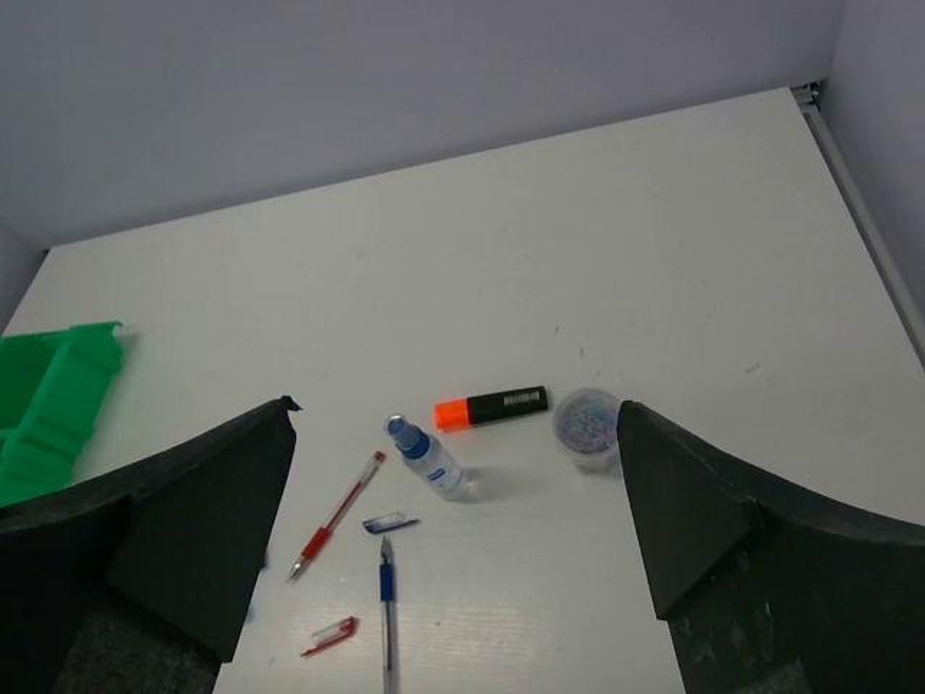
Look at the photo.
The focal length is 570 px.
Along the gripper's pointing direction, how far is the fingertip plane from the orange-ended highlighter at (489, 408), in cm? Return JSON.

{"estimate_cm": 20.8}

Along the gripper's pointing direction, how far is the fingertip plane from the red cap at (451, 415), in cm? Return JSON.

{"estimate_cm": 20.6}

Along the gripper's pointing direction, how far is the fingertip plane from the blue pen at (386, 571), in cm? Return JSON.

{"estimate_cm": 7.7}

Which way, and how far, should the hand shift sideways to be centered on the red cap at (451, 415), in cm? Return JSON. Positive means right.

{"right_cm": -1.7}

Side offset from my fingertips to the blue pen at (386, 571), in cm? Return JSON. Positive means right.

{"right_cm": -6.9}

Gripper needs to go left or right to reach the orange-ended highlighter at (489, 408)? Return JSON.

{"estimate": "right"}

